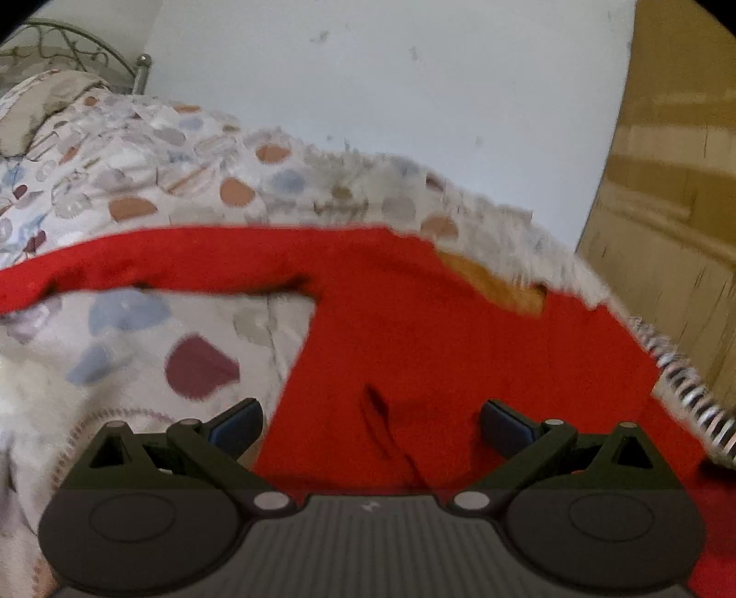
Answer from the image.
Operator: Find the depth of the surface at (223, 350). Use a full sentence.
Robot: The surface at (223, 350) appears at a camera distance of 0.184 m.
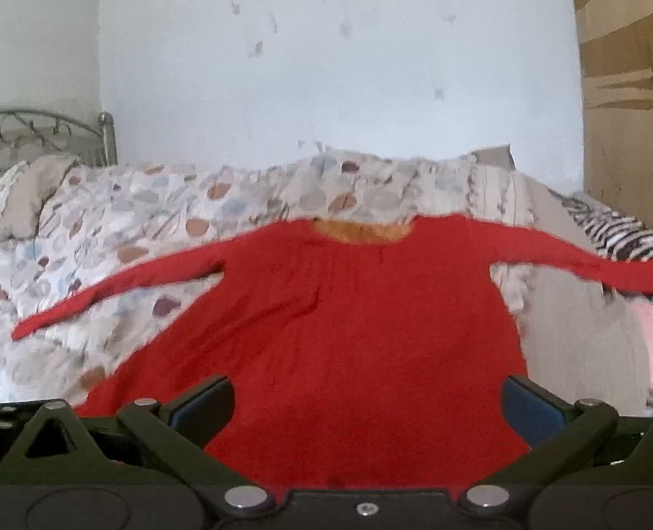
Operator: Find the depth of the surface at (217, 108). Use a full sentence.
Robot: The surface at (217, 108) appears at a camera distance of 1.765 m.
